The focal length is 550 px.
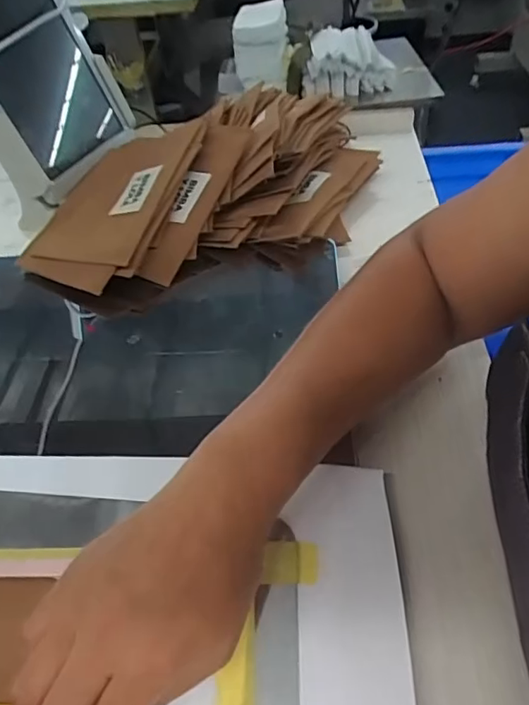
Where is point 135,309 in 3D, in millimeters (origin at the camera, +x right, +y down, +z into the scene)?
(-119, -40, 513)

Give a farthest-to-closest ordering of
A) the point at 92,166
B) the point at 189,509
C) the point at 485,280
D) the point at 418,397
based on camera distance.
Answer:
the point at 92,166
the point at 418,397
the point at 485,280
the point at 189,509

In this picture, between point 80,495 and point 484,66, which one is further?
point 484,66

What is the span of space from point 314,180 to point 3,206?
0.370 meters

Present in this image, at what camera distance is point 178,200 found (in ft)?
1.734

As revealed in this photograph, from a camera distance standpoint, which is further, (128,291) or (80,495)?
(128,291)

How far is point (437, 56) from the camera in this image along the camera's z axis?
2361 millimetres

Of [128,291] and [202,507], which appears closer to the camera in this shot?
[202,507]

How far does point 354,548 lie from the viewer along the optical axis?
13.02 inches

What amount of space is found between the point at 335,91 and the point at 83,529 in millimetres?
1537

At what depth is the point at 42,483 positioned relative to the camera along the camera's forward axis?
0.369m

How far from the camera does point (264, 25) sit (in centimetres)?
148.8

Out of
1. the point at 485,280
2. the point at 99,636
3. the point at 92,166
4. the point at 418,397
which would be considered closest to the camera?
the point at 99,636

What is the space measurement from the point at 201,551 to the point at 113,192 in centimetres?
42.8

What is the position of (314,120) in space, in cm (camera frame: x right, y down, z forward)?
(5.3, -24.2, 57.8)

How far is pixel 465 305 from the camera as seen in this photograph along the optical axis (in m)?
0.342

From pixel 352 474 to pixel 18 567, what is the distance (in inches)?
8.29

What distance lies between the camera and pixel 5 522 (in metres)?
0.353

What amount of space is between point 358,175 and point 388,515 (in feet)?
1.247

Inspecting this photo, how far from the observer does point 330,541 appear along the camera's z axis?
13.06 inches

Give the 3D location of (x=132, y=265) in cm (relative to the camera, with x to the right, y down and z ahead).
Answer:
(-11.5, -7.6, 48.1)

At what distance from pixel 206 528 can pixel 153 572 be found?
0.031 m

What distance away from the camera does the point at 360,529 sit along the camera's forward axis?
1.102ft
